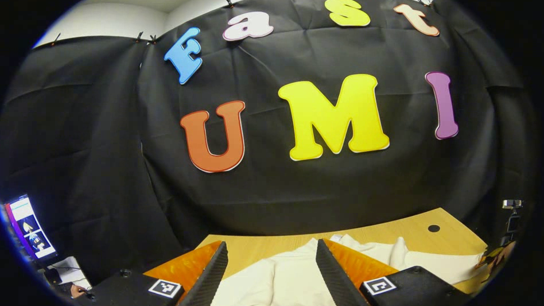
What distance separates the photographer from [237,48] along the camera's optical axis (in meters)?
0.637

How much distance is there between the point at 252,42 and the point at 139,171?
842mm

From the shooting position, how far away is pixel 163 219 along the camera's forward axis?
0.790 meters

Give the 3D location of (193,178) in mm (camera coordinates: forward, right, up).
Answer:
(741, -344, -120)

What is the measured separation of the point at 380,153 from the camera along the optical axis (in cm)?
53.7

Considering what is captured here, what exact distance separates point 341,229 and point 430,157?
1.523ft

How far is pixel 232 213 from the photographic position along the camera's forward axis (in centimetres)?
71.0

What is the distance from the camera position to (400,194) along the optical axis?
540mm

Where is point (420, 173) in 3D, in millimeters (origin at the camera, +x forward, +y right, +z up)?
(497, 535, -69)

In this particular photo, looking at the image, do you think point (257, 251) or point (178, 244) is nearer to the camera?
point (257, 251)

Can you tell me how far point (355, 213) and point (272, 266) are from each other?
14.37 inches

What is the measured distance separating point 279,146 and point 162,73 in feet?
2.397

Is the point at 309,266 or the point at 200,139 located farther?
the point at 200,139

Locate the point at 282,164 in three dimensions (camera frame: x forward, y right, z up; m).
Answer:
(0.627, 0.034, -0.044)

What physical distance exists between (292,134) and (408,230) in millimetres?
590

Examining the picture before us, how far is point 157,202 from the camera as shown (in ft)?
2.575

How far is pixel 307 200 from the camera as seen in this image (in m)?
0.621

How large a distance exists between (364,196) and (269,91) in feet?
1.759

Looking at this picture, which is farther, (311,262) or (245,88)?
(245,88)

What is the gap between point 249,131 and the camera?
2.142 ft

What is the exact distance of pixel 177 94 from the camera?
732 mm
